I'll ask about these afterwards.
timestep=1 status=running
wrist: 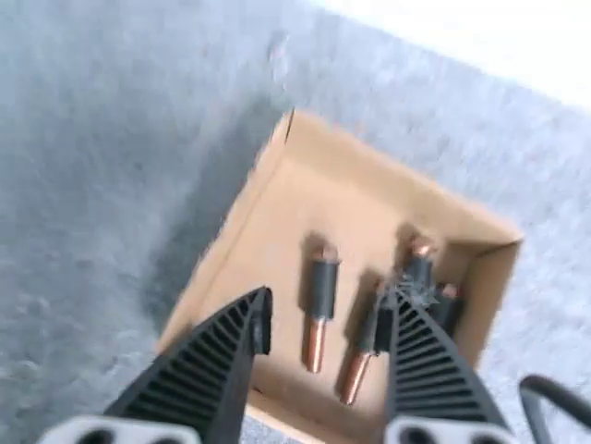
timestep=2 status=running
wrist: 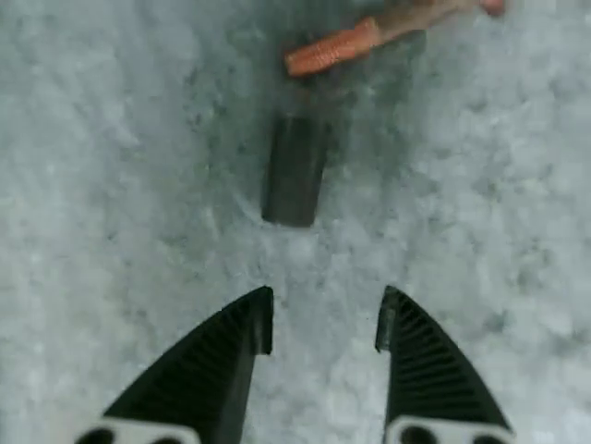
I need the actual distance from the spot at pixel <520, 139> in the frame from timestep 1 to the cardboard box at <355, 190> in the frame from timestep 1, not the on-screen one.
0.136 m
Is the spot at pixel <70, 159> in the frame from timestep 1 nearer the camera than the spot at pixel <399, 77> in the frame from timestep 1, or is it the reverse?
The spot at pixel <70, 159> in the frame from timestep 1
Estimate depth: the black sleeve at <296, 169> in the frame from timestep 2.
0.131 m
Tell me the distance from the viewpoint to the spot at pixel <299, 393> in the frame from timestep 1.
0.252 m
